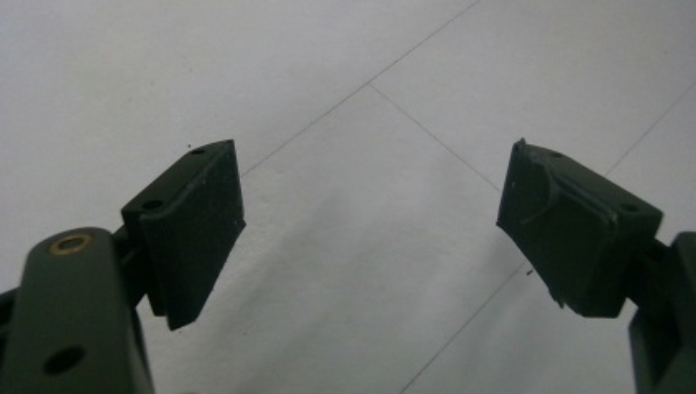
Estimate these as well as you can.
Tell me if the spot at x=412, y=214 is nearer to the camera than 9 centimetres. No
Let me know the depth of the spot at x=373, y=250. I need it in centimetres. 12.5 centimetres
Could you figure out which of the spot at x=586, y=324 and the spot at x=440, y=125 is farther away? The spot at x=440, y=125
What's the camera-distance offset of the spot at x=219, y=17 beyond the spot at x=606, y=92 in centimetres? 2.8 centimetres
